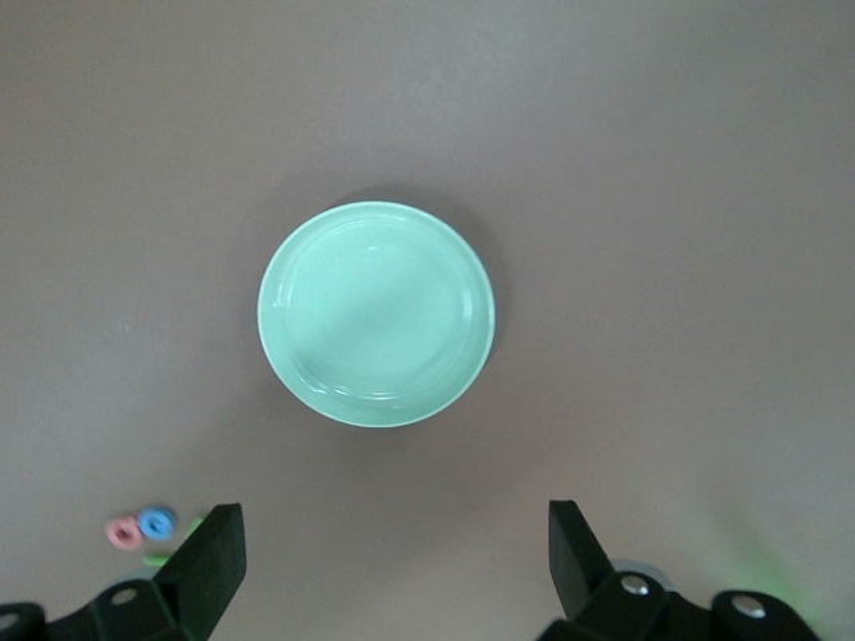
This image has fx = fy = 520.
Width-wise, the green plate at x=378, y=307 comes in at 7.7 inches.
